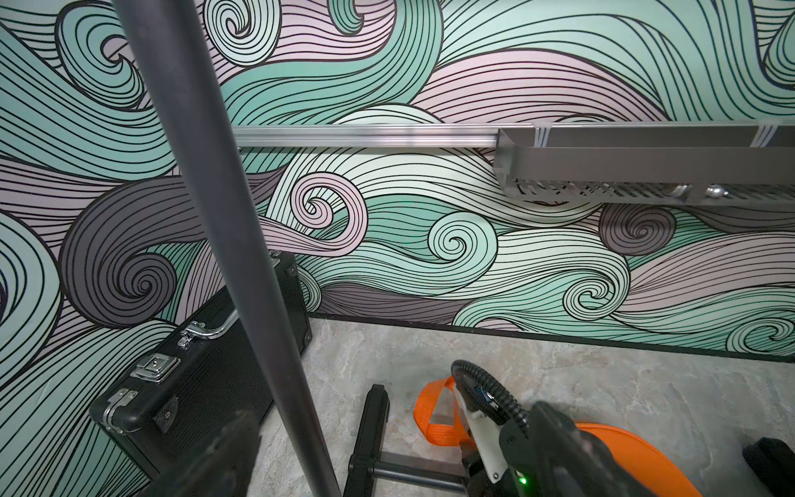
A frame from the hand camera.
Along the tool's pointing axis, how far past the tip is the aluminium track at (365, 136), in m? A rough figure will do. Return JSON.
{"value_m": 0.43}
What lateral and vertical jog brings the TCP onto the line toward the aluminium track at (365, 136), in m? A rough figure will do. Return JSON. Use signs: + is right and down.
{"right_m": -0.04, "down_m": -0.04}
